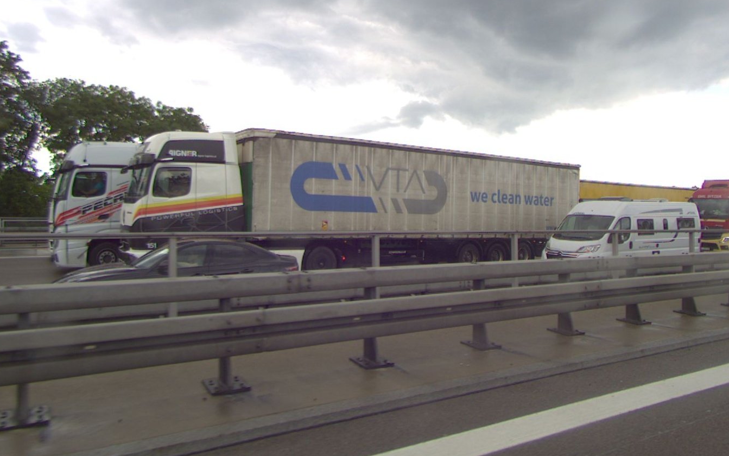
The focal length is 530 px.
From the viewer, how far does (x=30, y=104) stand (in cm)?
4297

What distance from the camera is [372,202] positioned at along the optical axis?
16185 millimetres

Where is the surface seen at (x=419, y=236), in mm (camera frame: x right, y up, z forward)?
(2020, -291, 19748)

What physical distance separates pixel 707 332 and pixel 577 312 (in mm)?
1412

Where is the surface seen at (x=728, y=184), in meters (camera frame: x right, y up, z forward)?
(18.60, 2.15, 27.34)

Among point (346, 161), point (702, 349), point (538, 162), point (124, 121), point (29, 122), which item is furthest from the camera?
point (124, 121)

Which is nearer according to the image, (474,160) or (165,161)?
(165,161)

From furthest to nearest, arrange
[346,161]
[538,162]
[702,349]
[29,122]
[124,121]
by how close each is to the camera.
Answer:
[124,121], [29,122], [538,162], [346,161], [702,349]

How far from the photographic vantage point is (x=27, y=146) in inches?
1617

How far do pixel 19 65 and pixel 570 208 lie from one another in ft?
153

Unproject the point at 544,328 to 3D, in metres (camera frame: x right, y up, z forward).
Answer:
(2.02, -1.08, 6.05)

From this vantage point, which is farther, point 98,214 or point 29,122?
point 29,122

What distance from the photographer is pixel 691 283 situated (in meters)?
7.15

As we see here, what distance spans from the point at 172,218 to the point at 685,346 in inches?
435

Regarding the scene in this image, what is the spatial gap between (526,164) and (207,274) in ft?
57.4

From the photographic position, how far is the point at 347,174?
51.4 ft

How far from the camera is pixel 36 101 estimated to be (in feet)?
143

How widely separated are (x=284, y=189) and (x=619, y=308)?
9641mm

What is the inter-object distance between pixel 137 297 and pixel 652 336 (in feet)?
17.3

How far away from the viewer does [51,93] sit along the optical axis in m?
47.3

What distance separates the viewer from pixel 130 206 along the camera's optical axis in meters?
14.0

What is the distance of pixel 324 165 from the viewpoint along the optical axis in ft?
50.1

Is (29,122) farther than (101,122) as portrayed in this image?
No
